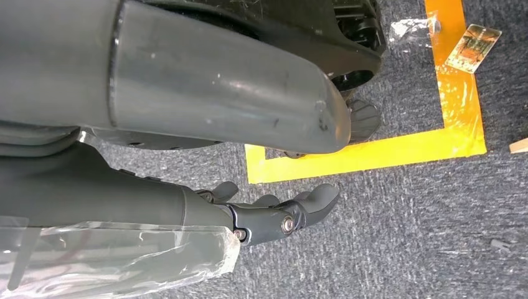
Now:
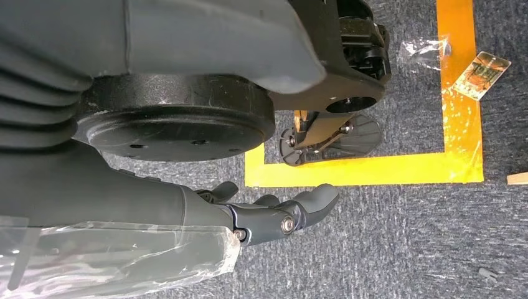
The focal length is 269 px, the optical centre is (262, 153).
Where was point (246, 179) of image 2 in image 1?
[249, 176]
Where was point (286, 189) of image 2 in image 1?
[290, 181]
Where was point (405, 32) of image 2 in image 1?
[393, 13]
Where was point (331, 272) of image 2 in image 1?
[343, 260]
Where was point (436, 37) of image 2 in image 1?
[425, 15]
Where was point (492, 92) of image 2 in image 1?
[486, 63]
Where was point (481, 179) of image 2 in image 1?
[484, 151]
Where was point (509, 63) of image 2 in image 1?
[500, 32]
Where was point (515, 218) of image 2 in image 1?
[521, 186]
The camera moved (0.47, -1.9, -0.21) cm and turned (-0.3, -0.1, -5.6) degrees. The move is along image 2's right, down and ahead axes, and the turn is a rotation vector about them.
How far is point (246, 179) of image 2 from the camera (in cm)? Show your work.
Same point in image 1: (249, 176)
Lens distortion: small
Corrected for the turn = (249, 176) rotated by (0.3, 0.1, 5.6) degrees = (247, 173)
Parallax in y = 173 − 179 = -6 px, too small to triangulate
Depth by eye ≈ 90.8 cm
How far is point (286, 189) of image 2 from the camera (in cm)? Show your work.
Same point in image 1: (290, 181)
Lens distortion: small
Corrected for the turn = (290, 181) rotated by (0.3, 0.1, 5.6) degrees = (288, 182)
Parallax in y = 182 − 189 = -7 px, too small to triangulate
Depth by eye ≈ 83.1 cm
